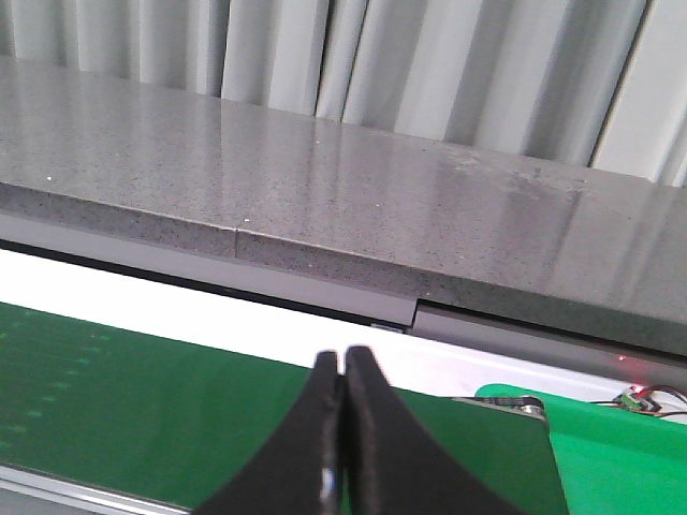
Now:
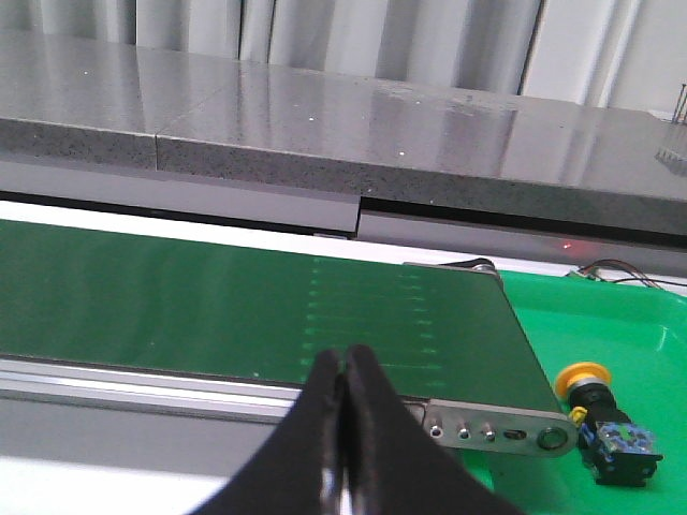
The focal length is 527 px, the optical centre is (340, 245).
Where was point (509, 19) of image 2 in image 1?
[584, 93]
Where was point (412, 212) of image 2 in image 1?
[468, 313]
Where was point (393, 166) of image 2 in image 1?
[453, 275]
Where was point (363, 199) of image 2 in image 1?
[421, 300]
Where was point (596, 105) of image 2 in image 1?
[670, 183]
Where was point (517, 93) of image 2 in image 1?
[589, 162]
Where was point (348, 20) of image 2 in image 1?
[421, 86]
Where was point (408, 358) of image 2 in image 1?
out of view
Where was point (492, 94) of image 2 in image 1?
[561, 167]
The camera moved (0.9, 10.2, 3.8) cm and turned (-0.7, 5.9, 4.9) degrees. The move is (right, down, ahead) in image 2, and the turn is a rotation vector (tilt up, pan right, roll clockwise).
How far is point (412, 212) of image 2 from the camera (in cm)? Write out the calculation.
Match in image 1: (468, 313)
Lens distortion: small
Without the rotation = (468, 313) rotated by (0.7, -5.9, -4.9) degrees = (417, 297)
Parallax in y = 297 − 212 = 85 px
Pixels from centre = 297 − 245 = 52 px
Depth = (focal length × move down − pixels from centre × move ahead) / parallax = (527 × 10.2 − 52 × 3.8) / 85 = (5375.4 − 197.6) / 85 = 5177.8 / 85 = 60.9 cm
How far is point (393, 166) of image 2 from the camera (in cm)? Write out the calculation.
Match in image 1: (453, 275)
Lens distortion: small
Without the rotation = (453, 275) rotated by (0.7, -5.9, -4.9) degrees = (399, 261)
Parallax in y = 261 − 166 = 95 px
Pixels from centre = 261 − 245 = 16 px
Depth = (focal length × move down − pixels from centre × move ahead) / parallax = (527 × 10.2 − 16 × 3.8) / 95 = (5375.4 − 60.8) / 95 = 5314.6 / 95 = 55.9 cm
